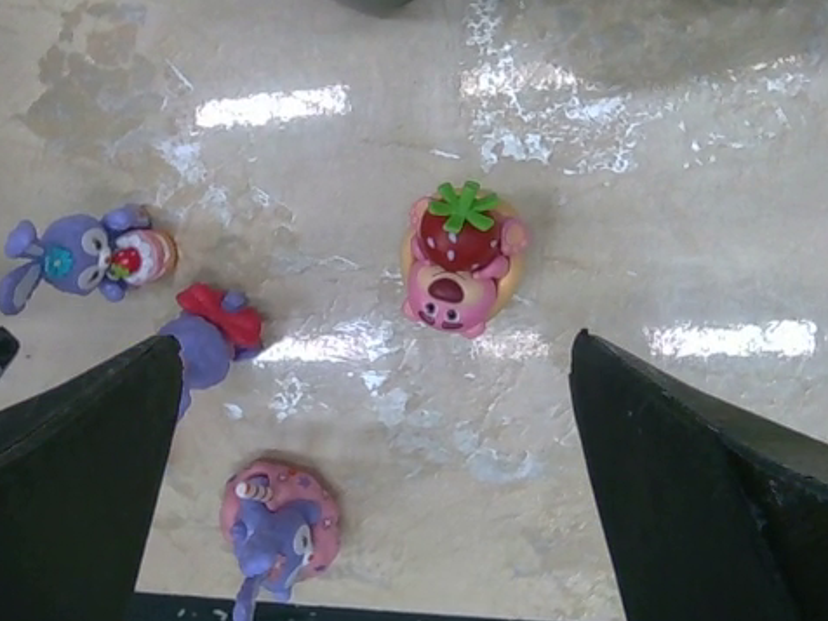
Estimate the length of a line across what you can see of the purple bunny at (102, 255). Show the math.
Real span ≈ 7.7 cm
Edge pixels: (12, 269), (174, 245)
Apparent span = √((174 - 12)² + (269 - 245)²) = 164 px
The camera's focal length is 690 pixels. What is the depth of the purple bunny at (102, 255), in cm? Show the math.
Distance = focal length × real span / apparent span = 690 × 7.7 / 164 = 32.4 cm
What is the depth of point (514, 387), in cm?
31.4
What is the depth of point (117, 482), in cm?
11.3
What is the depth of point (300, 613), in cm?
36.3
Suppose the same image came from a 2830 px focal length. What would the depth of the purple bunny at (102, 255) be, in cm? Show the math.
Distance = focal length × real span / apparent span = 2830 × 7.7 / 164 = 132.9 cm
